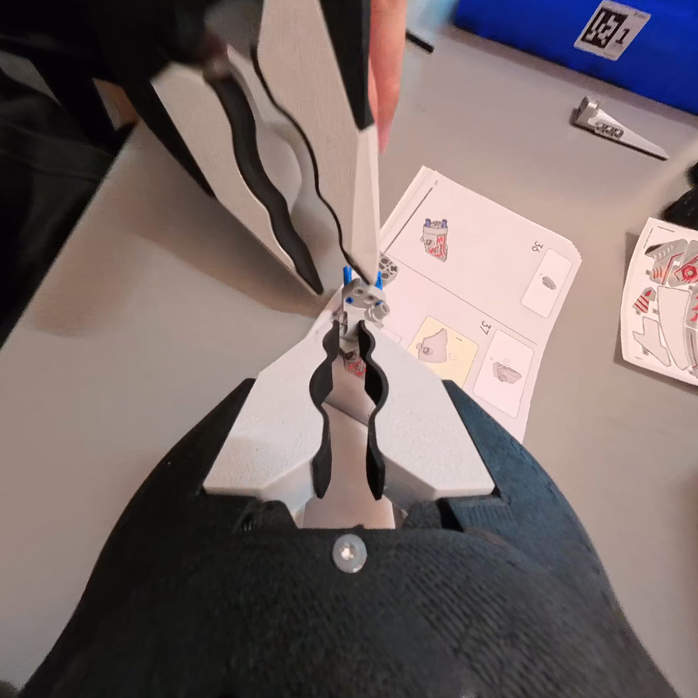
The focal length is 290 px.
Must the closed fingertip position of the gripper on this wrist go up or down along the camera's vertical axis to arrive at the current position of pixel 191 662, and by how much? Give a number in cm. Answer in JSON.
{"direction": "down", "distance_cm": 5.6}

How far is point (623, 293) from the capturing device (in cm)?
20.8

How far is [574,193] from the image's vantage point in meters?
0.23

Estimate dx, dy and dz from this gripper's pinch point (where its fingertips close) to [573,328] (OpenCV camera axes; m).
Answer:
(0.151, 0.001, 0.044)

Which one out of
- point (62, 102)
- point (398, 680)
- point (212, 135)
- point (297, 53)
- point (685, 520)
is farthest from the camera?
point (62, 102)

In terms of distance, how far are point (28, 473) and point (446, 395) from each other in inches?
7.97

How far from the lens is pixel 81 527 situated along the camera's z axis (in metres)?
0.14

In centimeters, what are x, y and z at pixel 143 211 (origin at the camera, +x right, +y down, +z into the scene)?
(-13.6, -9.1, 19.4)

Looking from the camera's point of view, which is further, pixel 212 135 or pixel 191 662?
pixel 212 135

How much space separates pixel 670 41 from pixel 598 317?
252 millimetres

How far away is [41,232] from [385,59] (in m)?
0.25

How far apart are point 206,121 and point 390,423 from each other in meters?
0.13

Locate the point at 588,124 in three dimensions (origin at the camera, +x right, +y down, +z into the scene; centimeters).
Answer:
(20.5, -19.2, 25.1)

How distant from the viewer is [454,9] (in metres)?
0.29

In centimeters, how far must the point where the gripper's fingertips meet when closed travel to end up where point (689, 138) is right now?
37.1

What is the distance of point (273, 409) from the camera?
0.272ft

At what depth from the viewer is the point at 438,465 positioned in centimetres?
6.8

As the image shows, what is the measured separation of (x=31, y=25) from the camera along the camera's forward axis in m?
0.26

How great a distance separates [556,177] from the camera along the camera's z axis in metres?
0.24

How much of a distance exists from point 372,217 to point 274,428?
0.310ft

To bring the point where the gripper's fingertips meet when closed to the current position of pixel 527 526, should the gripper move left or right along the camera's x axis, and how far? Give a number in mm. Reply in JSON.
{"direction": "right", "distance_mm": 35}

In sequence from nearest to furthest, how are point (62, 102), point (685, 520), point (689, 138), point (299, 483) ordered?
point (299, 483), point (685, 520), point (689, 138), point (62, 102)

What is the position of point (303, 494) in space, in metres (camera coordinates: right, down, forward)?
(-0.012, 0.037, 0.074)

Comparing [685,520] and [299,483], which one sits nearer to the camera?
[299,483]

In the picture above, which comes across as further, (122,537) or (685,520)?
(685,520)

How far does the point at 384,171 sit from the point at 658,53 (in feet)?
0.86

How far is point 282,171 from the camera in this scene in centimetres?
20.8
